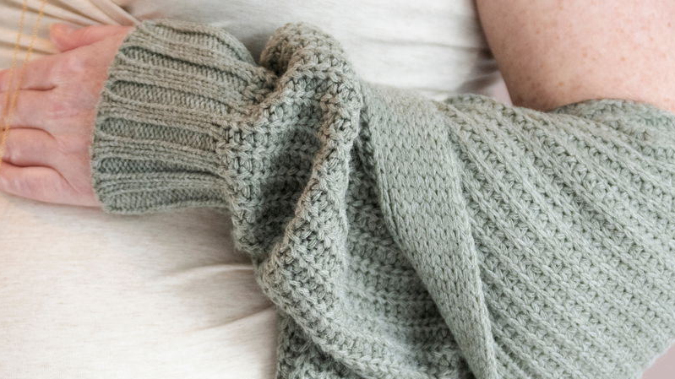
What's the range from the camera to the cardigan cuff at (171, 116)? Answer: 0.865 m
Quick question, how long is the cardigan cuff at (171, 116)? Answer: 0.105 m
